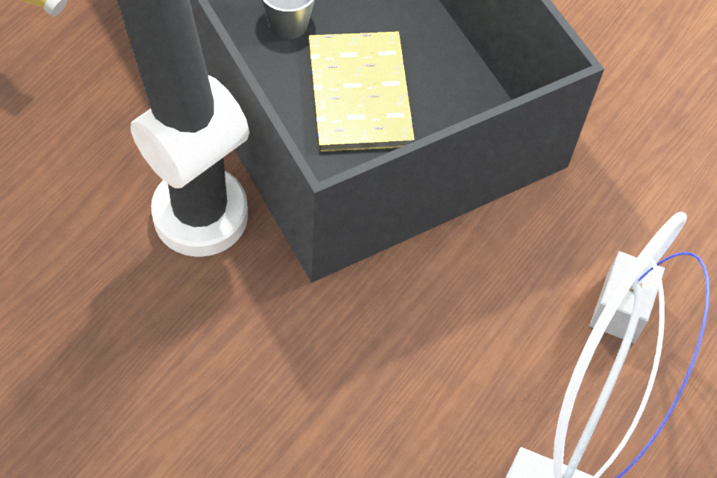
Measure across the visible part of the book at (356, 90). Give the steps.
Physical size ~ 13.1 cm
Edges: (313, 95), (406, 86)
Apparent size = sqrt((406 - 313)**2 + (95 - 86)**2) = 93 px
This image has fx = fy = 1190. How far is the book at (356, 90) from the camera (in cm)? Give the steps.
Depth = focal length * physical size / apparent size = 1190 * 13.1 / 93 = 167.6 cm
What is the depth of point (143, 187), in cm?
159.3
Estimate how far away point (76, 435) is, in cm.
141.6
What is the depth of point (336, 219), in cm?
142.4
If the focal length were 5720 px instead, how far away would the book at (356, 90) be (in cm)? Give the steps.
Depth = focal length * physical size / apparent size = 5720 * 13.1 / 93 = 805.7 cm
